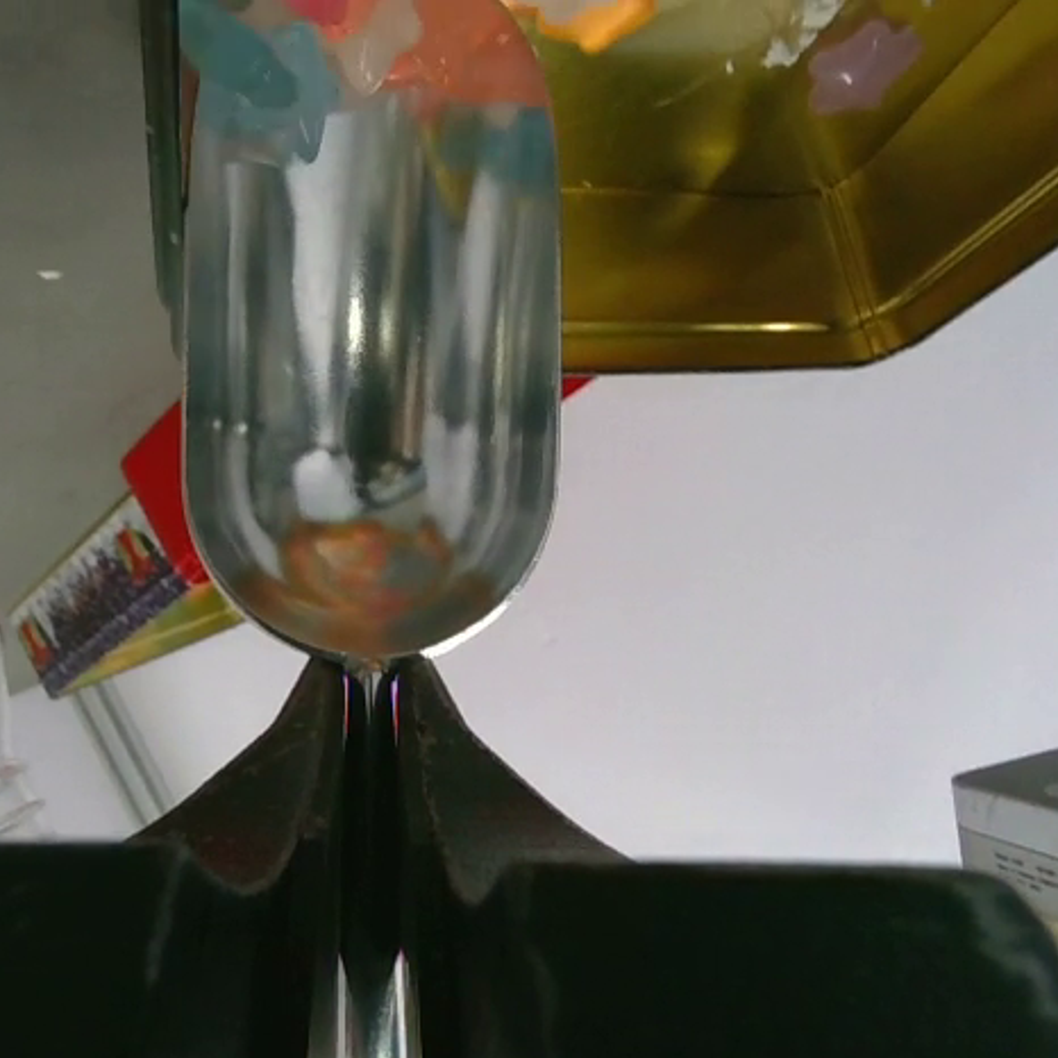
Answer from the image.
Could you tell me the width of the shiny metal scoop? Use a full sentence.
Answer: The true width of the shiny metal scoop is 53 millimeters.
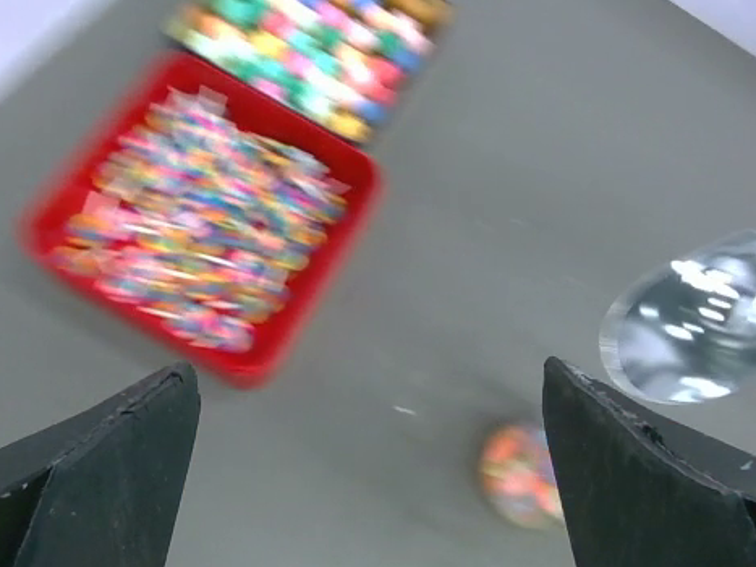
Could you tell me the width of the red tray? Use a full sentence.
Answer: The true width of the red tray is 199 millimeters.
